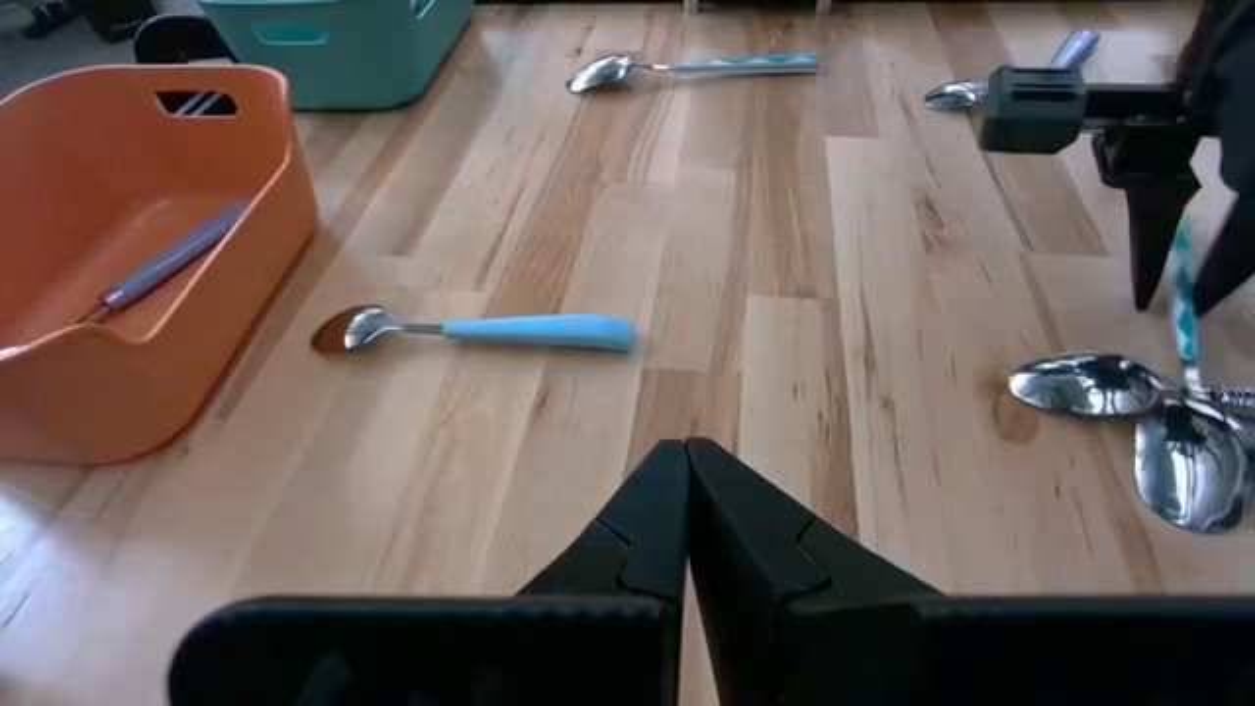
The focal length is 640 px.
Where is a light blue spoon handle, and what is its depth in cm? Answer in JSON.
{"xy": [563, 330], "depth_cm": 28.5}
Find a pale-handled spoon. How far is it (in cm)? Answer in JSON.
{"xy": [359, 324], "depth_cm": 30.3}
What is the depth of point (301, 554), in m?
0.234
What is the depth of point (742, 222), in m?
0.342
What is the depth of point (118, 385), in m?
0.234
